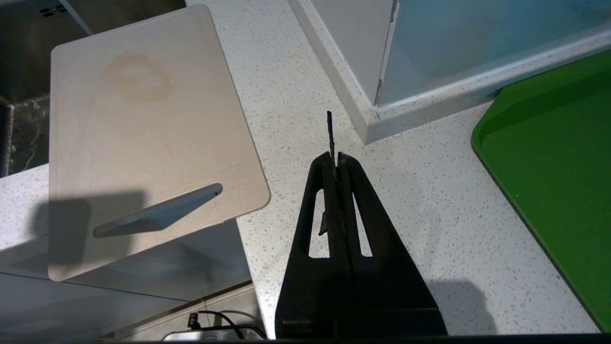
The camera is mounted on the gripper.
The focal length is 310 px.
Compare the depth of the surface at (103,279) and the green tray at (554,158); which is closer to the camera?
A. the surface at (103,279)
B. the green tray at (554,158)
B.
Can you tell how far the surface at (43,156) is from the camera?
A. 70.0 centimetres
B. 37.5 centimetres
A.
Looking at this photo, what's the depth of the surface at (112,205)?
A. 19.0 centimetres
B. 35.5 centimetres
B.
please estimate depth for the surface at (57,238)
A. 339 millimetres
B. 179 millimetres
A.
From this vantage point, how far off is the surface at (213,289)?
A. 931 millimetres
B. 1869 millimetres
A.
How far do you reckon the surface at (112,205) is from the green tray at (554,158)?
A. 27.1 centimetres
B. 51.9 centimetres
B.
